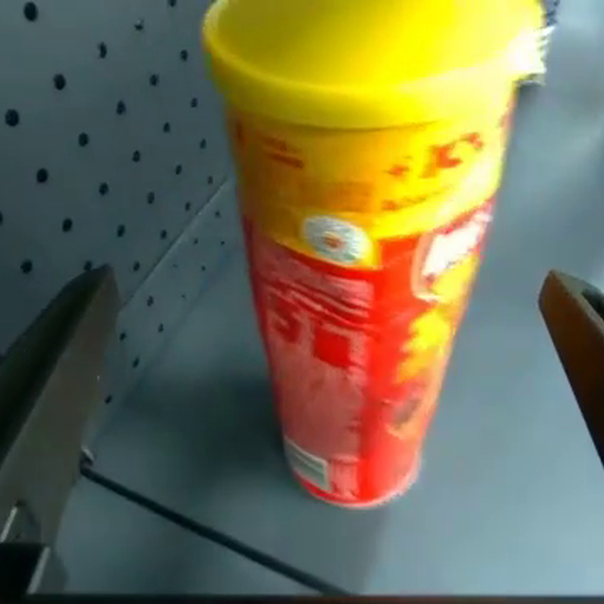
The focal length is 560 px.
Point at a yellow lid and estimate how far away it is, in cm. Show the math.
Position in the image: (338, 64)
Endpoints: (212, 63), (527, 63)
Size in pixels = 527 - 212 = 315 px
Physical size ≈ 6.3 cm
Depth = focal length · physical size / size in pixels = 560 · 6.3 / 315 = 11.2 cm
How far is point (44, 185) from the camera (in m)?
0.23
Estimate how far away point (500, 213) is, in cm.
37.3
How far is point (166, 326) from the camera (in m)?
0.33
